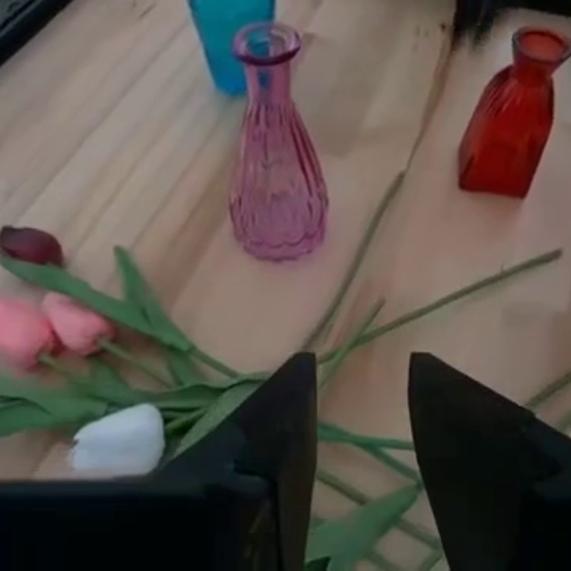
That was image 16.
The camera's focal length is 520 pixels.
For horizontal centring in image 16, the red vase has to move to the left.
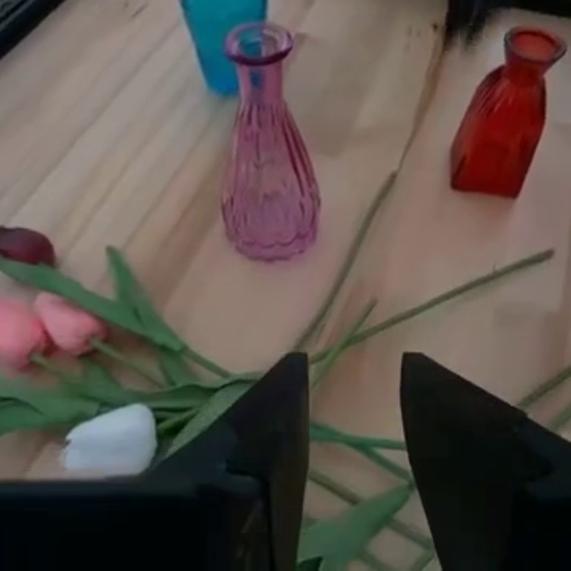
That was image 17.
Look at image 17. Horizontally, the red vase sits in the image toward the right.
